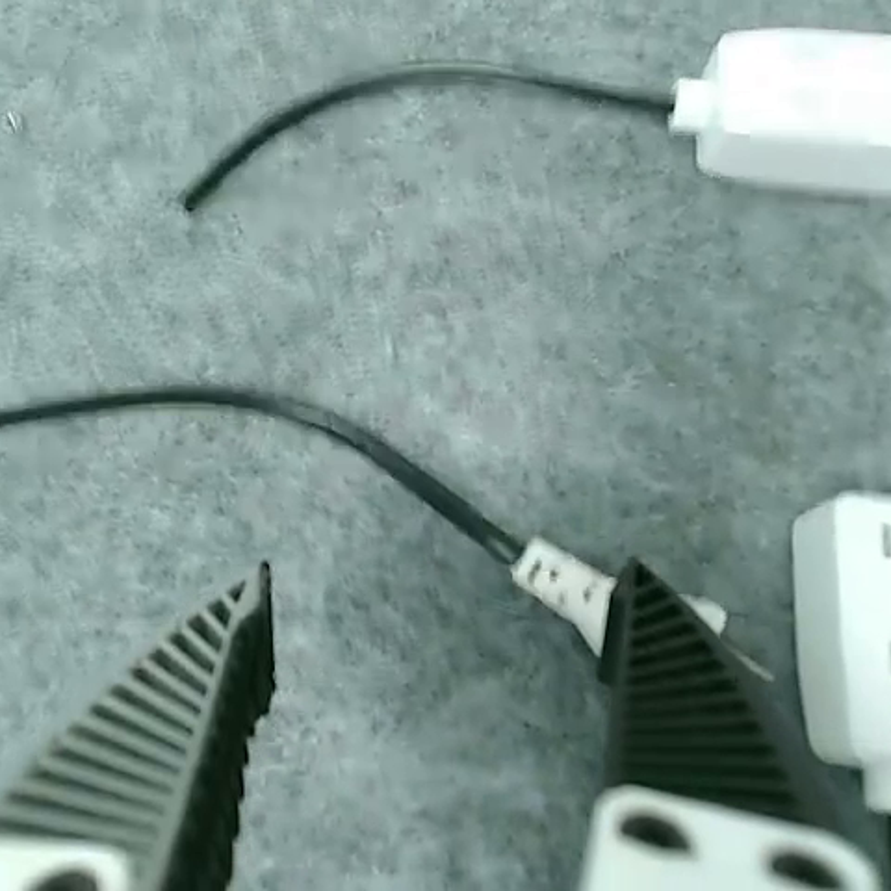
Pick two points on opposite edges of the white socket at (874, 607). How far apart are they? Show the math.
Actual span: about 5.1 cm
Edges: (874, 494), (874, 810)
Span in pixels = 810 - 494 = 316 px
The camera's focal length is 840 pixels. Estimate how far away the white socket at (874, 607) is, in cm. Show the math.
Depth = focal length * actual span / span in pixels = 840 * 5.1 / 316 = 13.6 cm
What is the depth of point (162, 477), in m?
0.16
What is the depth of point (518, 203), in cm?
17.6
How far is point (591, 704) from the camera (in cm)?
15.5
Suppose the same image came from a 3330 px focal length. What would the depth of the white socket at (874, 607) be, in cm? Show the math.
Depth = focal length * actual span / span in pixels = 3330 * 5.1 / 316 = 53.7 cm
